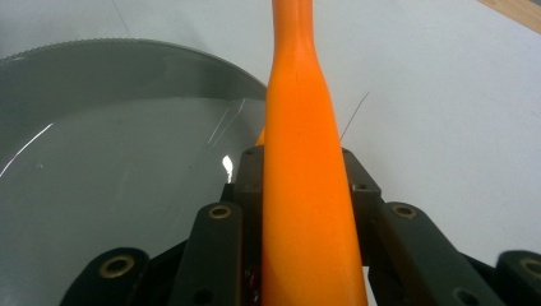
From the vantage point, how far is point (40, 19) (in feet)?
0.740

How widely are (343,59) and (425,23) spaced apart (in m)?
0.092

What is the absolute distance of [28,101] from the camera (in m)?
0.174

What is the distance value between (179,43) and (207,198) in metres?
0.132

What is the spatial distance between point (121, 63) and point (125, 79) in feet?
0.053

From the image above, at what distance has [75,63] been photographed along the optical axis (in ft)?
0.611

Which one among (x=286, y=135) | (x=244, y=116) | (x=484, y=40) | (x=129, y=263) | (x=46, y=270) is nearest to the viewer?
(x=129, y=263)

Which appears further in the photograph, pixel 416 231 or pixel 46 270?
pixel 46 270

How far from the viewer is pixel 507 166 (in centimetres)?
15.8

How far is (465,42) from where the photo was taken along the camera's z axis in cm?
22.0

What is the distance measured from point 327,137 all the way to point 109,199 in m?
0.118

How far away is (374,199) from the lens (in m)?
0.079

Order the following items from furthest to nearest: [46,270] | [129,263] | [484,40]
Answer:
[484,40] > [46,270] > [129,263]

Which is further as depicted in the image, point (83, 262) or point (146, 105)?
point (146, 105)

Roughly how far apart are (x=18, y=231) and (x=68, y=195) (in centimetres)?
2.4

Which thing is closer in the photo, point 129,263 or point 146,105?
point 129,263

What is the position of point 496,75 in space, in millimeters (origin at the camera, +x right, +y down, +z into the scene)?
(165, -56, 200)

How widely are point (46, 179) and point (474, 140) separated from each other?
0.244 metres

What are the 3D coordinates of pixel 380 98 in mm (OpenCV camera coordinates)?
(73, -36, 183)

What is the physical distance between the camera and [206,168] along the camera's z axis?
151mm

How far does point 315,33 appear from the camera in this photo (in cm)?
21.8

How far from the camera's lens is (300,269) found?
64 mm

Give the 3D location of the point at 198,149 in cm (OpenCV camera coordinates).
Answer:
(-4.1, -0.2, 15.8)
